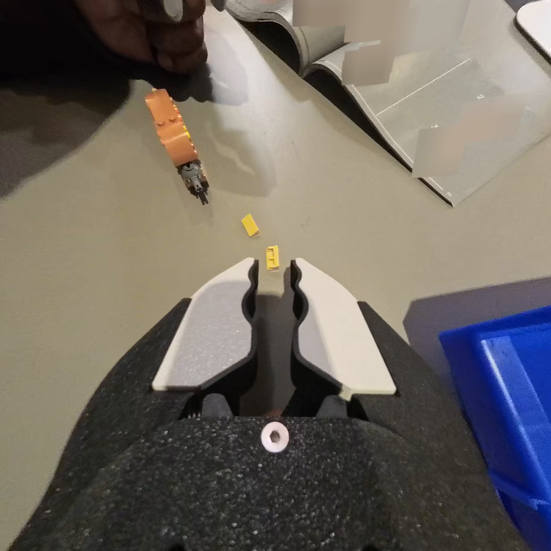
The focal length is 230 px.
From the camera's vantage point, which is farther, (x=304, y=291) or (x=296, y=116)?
(x=296, y=116)

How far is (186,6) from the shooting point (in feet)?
0.58

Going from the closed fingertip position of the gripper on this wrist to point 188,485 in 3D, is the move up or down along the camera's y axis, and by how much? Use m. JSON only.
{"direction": "down", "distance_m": 0.047}

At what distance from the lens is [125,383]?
0.208ft

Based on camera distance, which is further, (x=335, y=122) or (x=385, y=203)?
(x=335, y=122)

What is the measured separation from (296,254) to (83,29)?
0.26 metres

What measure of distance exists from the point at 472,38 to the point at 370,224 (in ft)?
0.81

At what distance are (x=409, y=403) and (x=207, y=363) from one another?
5.7 cm

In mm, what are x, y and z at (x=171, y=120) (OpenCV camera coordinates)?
(-67, -99, 148)

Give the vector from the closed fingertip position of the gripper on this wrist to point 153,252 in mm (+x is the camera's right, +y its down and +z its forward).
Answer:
(-91, -9, 29)

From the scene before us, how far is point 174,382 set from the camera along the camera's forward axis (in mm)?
64

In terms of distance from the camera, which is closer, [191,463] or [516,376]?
[191,463]

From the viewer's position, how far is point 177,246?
0.17m

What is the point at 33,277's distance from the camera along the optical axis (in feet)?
0.56

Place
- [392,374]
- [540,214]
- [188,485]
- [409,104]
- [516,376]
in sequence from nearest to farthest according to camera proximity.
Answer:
[188,485] → [392,374] → [516,376] → [540,214] → [409,104]

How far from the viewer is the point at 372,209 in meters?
0.18

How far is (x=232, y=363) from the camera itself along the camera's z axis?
69mm

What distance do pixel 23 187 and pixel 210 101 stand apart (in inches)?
7.03

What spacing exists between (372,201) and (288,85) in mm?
147

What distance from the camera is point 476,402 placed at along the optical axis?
0.349 ft

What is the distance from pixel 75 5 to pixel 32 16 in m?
0.04

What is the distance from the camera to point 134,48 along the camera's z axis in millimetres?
207

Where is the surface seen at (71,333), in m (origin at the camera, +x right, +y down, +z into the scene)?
(-0.138, 0.039, 0.156)

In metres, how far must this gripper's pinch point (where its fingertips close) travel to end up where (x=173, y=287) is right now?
0.08

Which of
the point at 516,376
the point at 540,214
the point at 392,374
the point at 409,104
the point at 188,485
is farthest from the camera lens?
the point at 409,104

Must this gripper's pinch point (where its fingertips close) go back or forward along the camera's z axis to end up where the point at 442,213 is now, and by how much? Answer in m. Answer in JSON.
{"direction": "forward", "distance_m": 0.032}

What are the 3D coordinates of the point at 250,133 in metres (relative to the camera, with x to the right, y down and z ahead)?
(-0.022, -0.127, 0.207)
